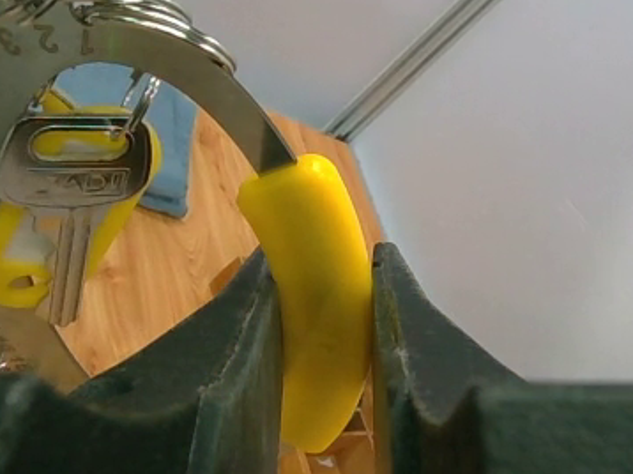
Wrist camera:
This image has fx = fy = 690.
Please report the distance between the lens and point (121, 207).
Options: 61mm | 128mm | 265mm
128mm
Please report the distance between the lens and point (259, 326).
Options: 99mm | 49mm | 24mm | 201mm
99mm
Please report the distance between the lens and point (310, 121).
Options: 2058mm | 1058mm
1058mm
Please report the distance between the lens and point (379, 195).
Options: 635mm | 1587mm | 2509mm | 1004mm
1004mm
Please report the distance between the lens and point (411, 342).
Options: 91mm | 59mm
91mm
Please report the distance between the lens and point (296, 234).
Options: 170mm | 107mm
107mm
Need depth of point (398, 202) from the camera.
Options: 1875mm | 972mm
972mm
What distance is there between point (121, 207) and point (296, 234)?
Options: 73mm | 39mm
39mm
